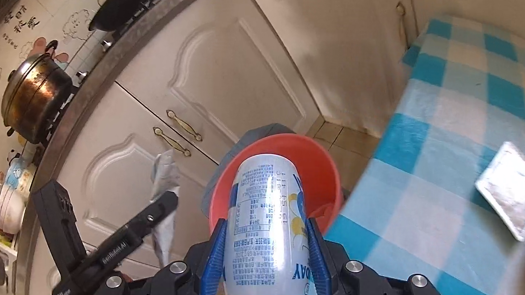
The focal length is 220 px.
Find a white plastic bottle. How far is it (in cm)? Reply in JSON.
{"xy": [267, 273], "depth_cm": 8.3}
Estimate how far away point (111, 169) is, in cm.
44.4
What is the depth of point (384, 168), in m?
0.169
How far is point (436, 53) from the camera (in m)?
0.192
